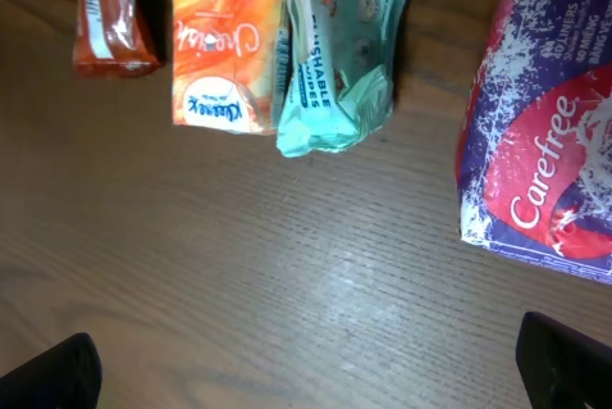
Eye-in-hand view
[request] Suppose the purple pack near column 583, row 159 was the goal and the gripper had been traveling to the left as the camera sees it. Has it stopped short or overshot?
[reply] Overshot
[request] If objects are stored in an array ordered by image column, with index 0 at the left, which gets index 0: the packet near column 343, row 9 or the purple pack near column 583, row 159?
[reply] The packet
